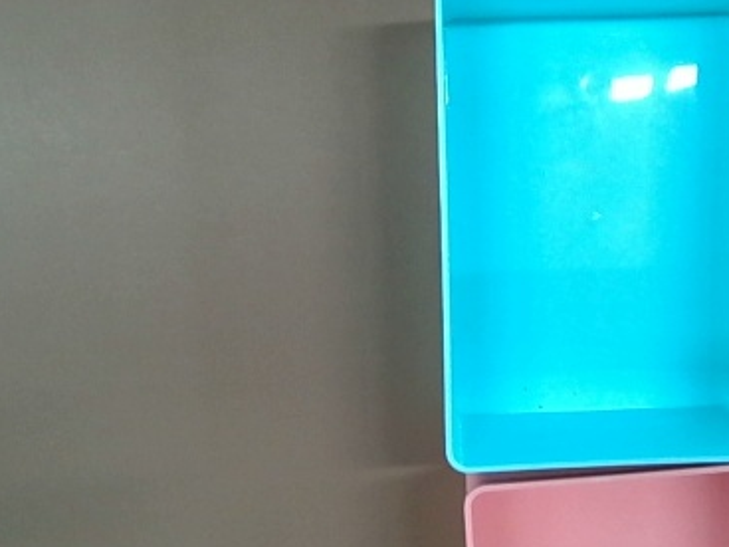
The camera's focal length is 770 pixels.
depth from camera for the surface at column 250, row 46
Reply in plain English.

I'd say 22.7 inches.

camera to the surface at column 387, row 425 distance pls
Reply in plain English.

Looks like 23.4 inches.

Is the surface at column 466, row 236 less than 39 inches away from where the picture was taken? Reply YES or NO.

YES

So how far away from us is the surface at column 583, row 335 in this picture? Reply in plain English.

About 23.0 inches from the camera.

